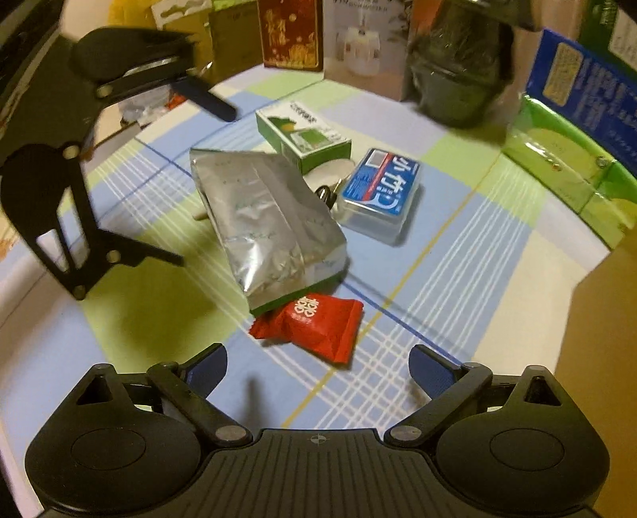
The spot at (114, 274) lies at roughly 21.5 cm from the camera.
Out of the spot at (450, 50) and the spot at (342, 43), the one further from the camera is the spot at (342, 43).
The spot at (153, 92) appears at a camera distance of 77.8 cm.
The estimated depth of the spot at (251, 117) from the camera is 32.9 cm.
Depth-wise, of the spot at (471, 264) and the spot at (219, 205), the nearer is the spot at (219, 205).
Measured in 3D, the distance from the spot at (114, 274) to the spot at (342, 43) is 39.3 cm.
